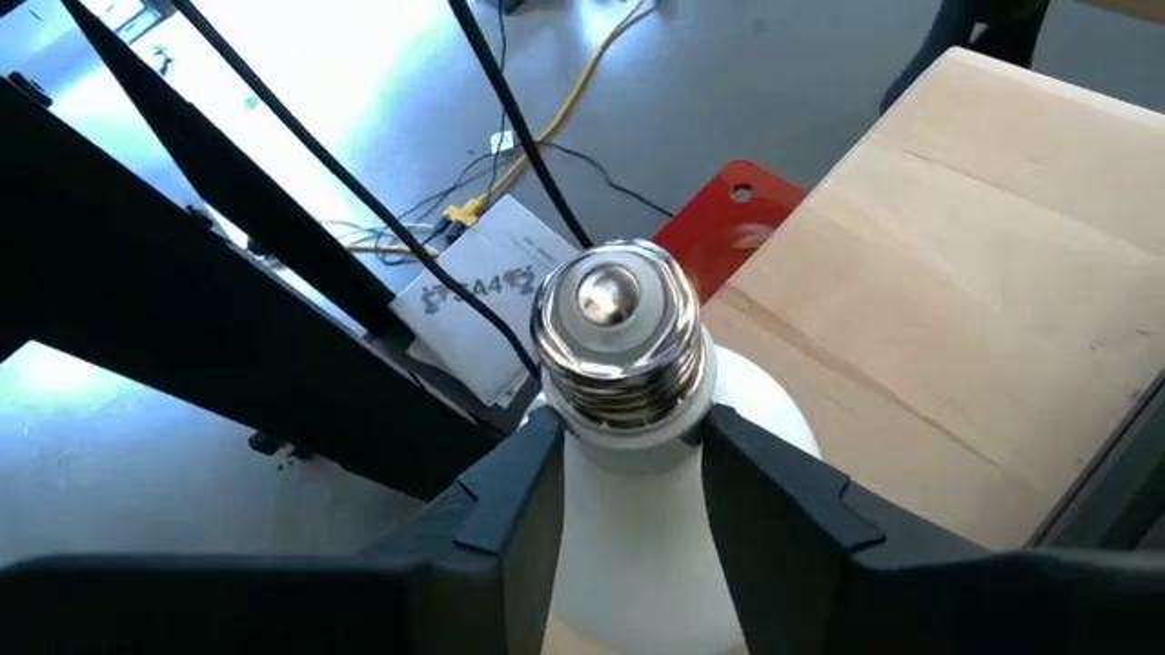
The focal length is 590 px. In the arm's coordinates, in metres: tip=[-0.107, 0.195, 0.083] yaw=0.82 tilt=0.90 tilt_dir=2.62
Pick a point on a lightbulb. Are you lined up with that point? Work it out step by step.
Lightbulb: at (619, 393)
Where the gripper would land, going straight down: (640, 435)
Error right in the image ≈ 0.000 m
Error up in the image ≈ 0.000 m
Image right, in the arm's axes = (cos(yaw), sin(yaw)) = (cos(0.82), sin(0.82)) = (0.682, 0.731)
Image up, in the arm's axes = (-sin(yaw), cos(yaw)) = (-0.731, 0.682)
Move = error right × image right + error up × image up = 0.000 × (0.682, 0.731) + 0.000 × (-0.731, 0.682) = (0.000, 0.000) m
New position = tip + move = (-0.107, 0.195) + (0.000, 0.000) = (-0.107, 0.195) m
Length of the move = √(0.000² + 0.000²) = 0.000 m
Lined up (within 0.02 m)? 0.000 < 0.02, so yes
